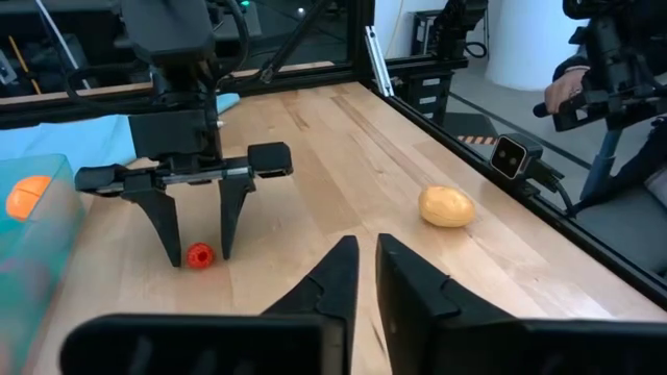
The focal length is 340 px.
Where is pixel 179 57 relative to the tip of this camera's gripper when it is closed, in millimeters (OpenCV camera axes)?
(-126, -117, 137)

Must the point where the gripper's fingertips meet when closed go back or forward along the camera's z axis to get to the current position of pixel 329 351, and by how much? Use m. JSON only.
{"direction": "back", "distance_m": 0.070}

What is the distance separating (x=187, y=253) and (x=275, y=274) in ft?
0.309

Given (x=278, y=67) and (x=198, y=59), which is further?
(x=278, y=67)

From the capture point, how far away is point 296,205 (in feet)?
1.274

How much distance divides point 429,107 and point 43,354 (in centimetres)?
81.7

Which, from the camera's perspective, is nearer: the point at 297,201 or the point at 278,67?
the point at 297,201

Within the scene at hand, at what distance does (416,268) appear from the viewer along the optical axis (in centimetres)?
7.9

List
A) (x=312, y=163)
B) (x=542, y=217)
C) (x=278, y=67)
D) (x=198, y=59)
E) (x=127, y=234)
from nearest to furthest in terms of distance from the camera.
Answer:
(x=198, y=59) → (x=127, y=234) → (x=542, y=217) → (x=312, y=163) → (x=278, y=67)

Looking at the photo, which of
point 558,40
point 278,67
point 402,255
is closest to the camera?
point 402,255

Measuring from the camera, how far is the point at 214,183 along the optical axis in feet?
1.399

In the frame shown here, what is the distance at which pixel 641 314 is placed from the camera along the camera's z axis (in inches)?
10.77

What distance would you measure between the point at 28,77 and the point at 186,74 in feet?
7.857

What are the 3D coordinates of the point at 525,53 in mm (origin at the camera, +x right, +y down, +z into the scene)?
(1708, -1241, 3019)

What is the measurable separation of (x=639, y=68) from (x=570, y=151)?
2.202 meters

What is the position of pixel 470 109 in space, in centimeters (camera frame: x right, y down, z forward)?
(113.4, -68.7, 284.7)

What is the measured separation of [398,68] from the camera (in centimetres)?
76.4

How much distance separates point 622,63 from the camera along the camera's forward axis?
42.1 centimetres

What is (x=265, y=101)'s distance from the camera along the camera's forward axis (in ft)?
2.122

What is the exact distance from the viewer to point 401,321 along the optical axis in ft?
0.245

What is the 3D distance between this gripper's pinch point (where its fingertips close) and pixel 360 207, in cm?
27.7

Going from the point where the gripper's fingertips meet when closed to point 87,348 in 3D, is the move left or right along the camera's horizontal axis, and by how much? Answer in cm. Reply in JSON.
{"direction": "left", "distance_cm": 3.6}

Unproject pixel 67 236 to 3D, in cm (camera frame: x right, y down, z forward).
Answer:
(-25.9, 4.4, 32.1)

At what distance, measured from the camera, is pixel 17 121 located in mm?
565

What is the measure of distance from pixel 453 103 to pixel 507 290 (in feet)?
9.644

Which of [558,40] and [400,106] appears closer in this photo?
[400,106]

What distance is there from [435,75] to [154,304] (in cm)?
74.7
